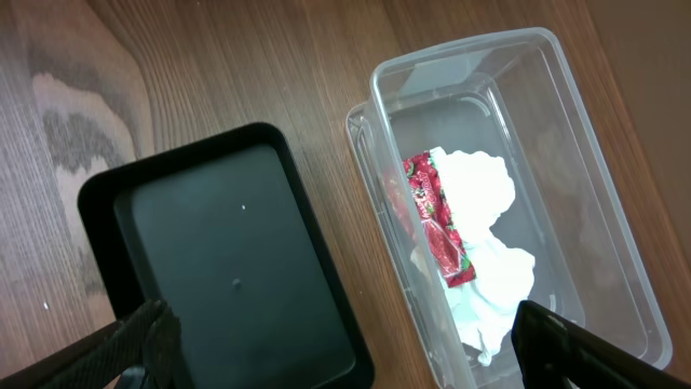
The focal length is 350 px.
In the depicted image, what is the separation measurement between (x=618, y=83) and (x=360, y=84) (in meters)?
0.344

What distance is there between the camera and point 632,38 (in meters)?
0.464

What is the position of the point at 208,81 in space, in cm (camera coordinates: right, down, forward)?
(-14.5, -12.0, 36.8)

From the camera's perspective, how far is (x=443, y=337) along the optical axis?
13.53 inches

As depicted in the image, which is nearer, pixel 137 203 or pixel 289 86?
pixel 137 203

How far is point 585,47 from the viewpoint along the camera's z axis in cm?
45.2

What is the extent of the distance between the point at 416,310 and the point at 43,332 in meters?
0.355

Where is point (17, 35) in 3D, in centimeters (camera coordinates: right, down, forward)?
(-32.6, -15.9, 34.5)

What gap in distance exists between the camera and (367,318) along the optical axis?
363 millimetres

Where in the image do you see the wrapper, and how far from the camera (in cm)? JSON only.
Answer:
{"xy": [437, 220], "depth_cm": 35.1}

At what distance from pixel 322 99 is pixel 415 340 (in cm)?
27.7

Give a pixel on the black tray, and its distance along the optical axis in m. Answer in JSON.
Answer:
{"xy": [232, 259], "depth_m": 0.349}

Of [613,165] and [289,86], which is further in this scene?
[613,165]

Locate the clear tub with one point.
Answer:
[583,174]

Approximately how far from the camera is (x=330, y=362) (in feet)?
1.148

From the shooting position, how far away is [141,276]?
13.13 inches

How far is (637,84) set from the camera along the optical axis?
455mm

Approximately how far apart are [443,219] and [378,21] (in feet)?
0.799

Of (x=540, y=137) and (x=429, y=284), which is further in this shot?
(x=540, y=137)

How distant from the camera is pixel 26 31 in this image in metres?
0.347
